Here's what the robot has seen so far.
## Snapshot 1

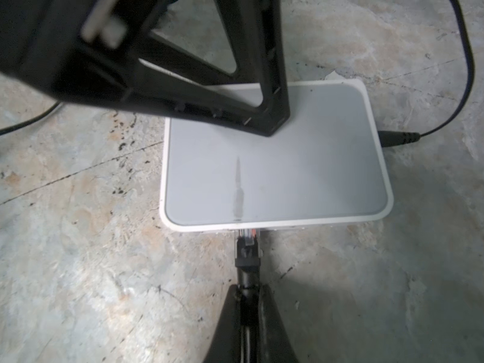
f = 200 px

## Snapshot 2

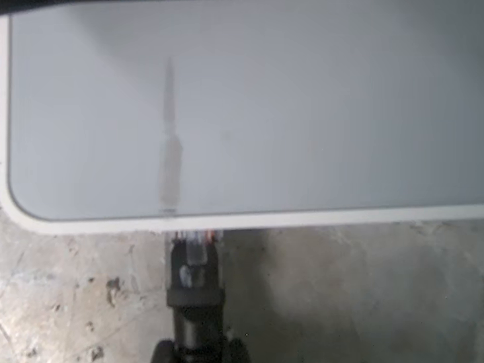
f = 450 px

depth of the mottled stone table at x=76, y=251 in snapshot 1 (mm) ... 110
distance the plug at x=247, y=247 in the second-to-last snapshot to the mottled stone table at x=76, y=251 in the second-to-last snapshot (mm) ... 91
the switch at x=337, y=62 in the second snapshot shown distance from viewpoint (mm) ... 87
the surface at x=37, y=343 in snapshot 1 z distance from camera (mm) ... 100
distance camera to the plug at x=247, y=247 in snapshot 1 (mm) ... 90
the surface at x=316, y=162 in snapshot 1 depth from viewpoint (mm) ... 94
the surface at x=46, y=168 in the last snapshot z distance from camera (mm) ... 87
